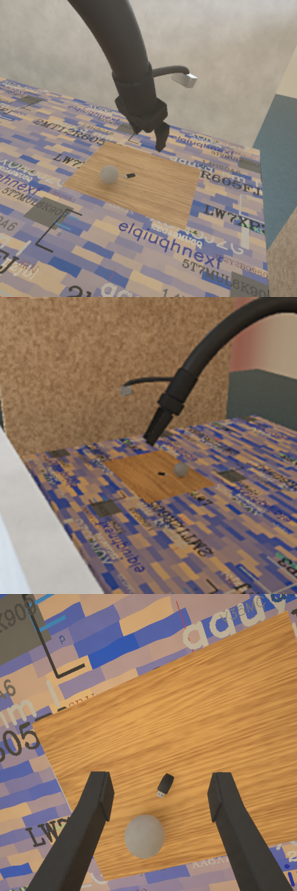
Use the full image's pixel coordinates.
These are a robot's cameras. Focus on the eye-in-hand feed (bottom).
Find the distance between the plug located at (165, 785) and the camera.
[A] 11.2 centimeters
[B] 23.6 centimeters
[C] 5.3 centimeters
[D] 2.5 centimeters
B
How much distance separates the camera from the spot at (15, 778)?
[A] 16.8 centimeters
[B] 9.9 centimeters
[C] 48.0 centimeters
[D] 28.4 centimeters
D
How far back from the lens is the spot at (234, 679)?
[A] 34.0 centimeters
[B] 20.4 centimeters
B
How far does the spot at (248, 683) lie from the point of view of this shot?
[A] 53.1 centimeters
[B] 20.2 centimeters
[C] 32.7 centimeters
B
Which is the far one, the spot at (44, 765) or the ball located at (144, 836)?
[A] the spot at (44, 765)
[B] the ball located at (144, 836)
A
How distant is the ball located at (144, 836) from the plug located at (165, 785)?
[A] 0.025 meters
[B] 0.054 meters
B
